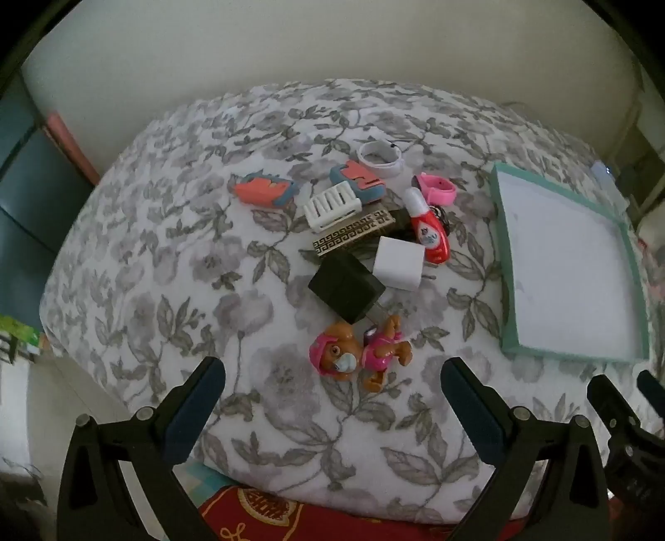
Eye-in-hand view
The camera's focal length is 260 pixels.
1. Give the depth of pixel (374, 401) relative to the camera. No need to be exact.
The camera is 19 centimeters from pixel (374, 401).
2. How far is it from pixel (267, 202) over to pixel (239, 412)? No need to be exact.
About 22 centimeters, straight-line.
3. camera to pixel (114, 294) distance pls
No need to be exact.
27 centimeters.
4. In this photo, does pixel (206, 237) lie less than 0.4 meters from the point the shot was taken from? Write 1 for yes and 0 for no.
1
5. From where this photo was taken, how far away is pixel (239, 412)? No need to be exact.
I'd estimate 20 centimeters.
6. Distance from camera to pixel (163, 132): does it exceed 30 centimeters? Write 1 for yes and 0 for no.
1
